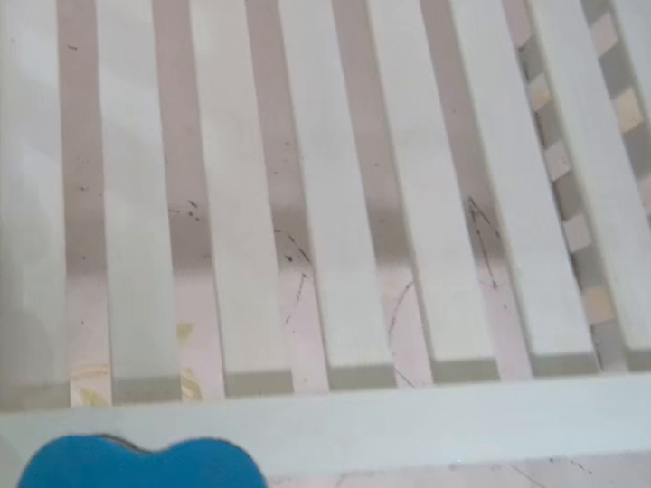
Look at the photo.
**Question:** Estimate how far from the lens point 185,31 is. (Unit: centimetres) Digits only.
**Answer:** 22.1

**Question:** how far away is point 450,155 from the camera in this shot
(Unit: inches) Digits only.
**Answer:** 8.5

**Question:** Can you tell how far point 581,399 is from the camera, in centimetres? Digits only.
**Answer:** 18.9

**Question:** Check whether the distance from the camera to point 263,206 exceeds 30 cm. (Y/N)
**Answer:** N

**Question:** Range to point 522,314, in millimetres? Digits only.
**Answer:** 205

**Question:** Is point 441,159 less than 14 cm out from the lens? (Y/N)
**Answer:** N

